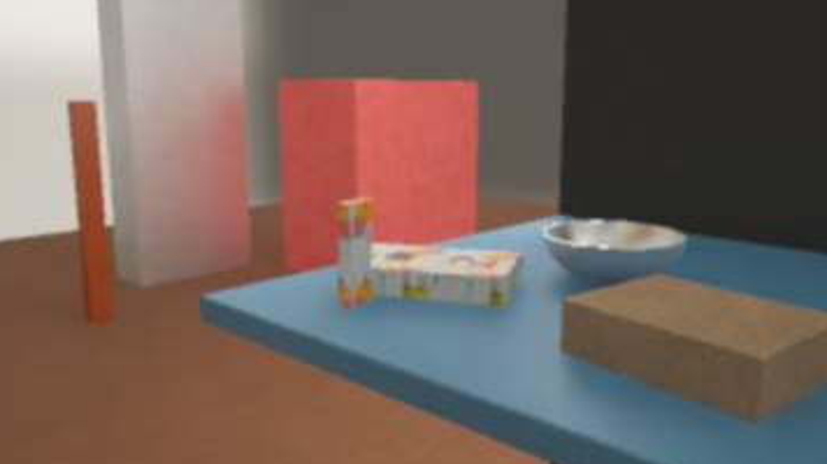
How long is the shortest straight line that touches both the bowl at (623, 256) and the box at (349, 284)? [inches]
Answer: 9 in
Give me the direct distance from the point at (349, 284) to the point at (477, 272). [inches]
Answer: 5 in
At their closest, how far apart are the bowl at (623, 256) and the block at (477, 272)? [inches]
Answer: 1 in
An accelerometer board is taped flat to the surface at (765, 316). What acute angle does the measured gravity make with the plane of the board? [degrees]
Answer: 90°
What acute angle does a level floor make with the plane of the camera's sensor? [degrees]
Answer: 79°
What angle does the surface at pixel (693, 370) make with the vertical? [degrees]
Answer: 0°
